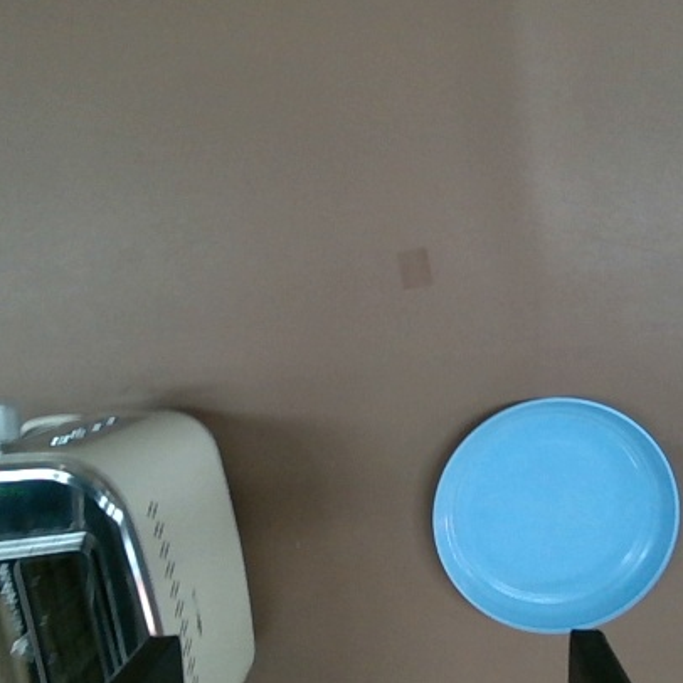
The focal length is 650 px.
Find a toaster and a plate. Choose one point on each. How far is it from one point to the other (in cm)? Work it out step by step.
Toaster: pixel (98, 524), depth: about 36.0 cm
Plate: pixel (557, 498), depth: about 53.8 cm
Gap across the image: about 29.2 cm
Depth gap = 53.8 - 36.0 = 17.8 cm
Total distance = sqrt(gap across the image^2 + depth gap^2) = sqrt(29.2^2 + 17.8^2) = 34.2 cm
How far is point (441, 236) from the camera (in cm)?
51.0
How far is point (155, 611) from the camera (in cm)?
37.7
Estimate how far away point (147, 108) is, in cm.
49.6
